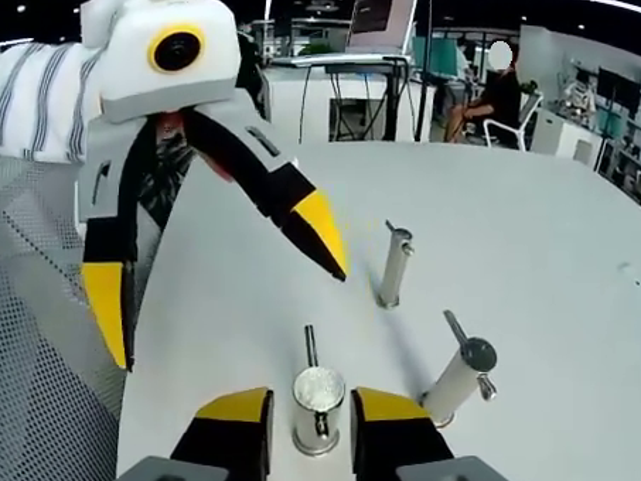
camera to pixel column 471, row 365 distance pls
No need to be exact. 4 inches
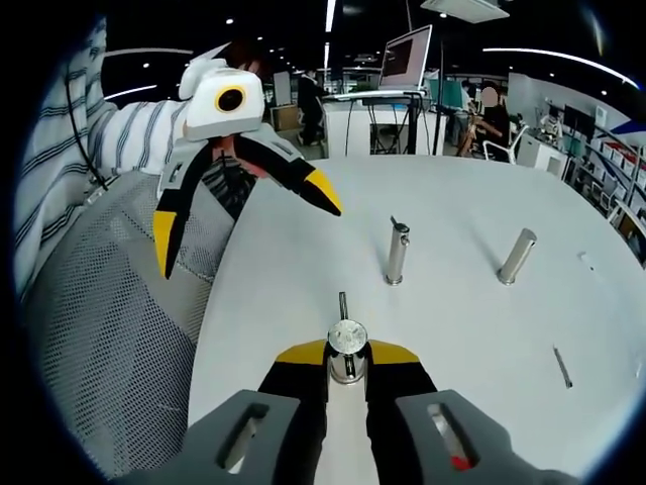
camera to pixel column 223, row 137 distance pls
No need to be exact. 7 inches
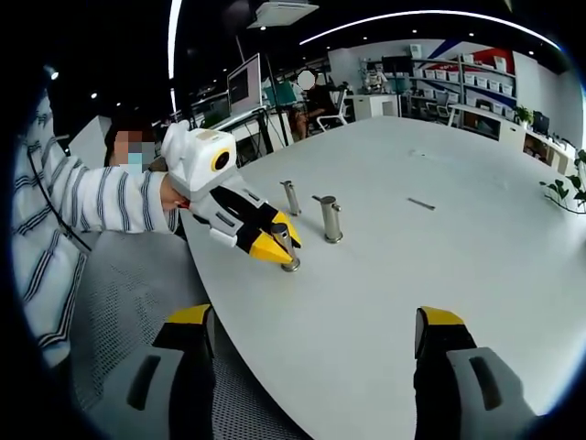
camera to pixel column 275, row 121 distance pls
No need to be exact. 76 inches
